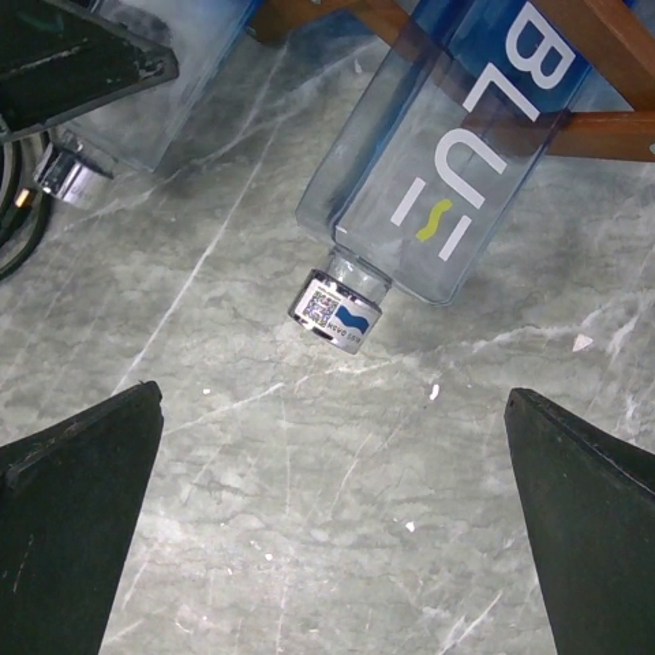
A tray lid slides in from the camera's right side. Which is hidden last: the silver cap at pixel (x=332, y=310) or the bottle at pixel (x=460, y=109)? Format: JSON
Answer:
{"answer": "the silver cap"}
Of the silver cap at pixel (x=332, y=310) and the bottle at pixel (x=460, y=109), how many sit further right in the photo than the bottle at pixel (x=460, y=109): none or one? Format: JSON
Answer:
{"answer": "none"}
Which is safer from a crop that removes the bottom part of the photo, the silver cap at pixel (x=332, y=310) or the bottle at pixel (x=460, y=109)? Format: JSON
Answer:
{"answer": "the bottle"}
